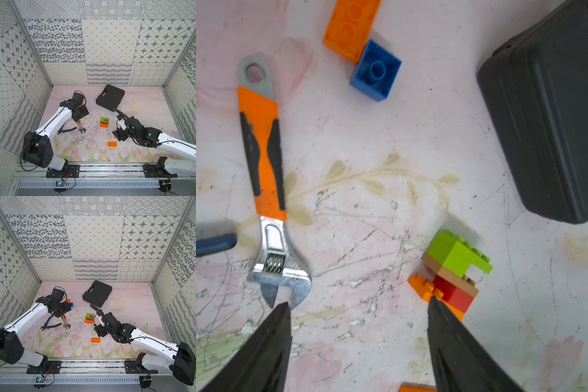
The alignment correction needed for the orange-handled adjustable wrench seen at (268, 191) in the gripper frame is 3 inches left and 0 inches up.
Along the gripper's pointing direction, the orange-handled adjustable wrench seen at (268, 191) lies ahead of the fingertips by 4 inches.
